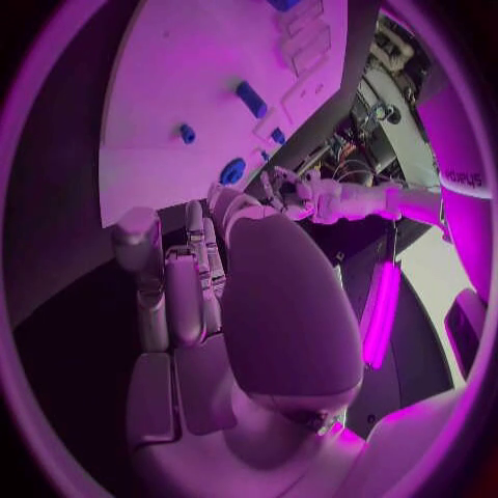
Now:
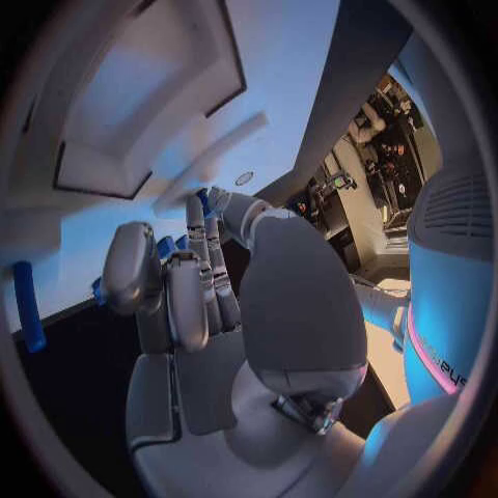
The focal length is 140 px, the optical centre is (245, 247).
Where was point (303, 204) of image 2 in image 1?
[351, 131]
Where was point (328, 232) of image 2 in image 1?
[378, 165]
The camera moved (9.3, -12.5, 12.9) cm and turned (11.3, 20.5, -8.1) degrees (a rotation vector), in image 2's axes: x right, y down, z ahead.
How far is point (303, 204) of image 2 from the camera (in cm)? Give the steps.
In image 1: (351, 131)
Lens distortion: too large to triangulate
Depth by eye ≈ 57.7 cm
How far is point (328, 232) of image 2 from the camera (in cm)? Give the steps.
In image 1: (378, 165)
Lens distortion: too large to triangulate
Depth by eye ≈ 116.8 cm
